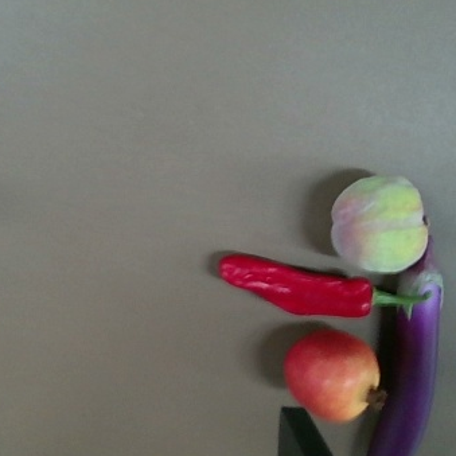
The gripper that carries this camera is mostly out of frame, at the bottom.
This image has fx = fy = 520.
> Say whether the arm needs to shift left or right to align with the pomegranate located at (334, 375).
right
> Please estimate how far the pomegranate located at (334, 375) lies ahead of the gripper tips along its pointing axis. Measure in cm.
25.9 centimetres
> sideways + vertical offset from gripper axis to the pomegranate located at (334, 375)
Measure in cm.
right 15.4 centimetres, down 7.4 centimetres
